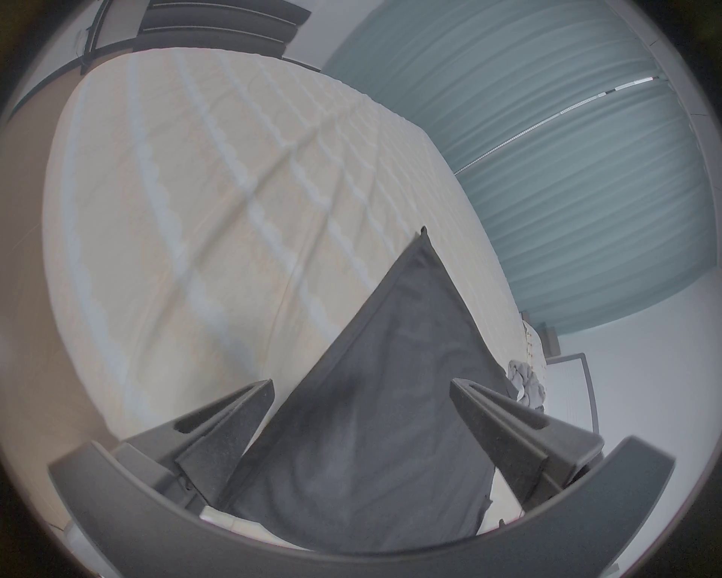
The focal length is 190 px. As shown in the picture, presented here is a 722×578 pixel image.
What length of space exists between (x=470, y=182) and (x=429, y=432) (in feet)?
5.185

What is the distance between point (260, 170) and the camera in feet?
0.522

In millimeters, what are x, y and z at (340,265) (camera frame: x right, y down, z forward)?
(-20, -24, 196)

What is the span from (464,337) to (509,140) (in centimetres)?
148.1

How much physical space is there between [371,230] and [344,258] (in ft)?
0.229

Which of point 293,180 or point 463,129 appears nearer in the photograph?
point 293,180

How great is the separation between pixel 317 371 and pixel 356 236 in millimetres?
152

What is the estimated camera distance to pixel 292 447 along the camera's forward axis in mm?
110

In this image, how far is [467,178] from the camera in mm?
1209

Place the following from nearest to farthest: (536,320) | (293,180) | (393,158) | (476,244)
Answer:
(293,180), (393,158), (476,244), (536,320)

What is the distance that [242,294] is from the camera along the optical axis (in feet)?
0.416

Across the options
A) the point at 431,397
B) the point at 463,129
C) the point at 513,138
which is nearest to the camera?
the point at 431,397

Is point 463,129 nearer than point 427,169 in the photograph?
No

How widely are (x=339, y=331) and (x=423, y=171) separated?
1.883ft

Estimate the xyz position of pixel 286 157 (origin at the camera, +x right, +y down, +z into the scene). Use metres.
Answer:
(-0.081, -0.146, 0.183)

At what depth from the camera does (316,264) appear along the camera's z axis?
0.176m

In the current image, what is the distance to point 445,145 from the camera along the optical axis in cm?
117.0

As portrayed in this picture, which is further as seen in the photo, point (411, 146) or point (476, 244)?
point (476, 244)

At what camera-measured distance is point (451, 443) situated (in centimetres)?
22.2

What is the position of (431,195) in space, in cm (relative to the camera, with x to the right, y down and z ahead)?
(19.3, -25.1, 47.9)

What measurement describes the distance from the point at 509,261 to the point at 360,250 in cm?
162.9

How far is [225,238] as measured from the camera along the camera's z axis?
0.415 feet

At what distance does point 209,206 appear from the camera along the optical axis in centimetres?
12.2
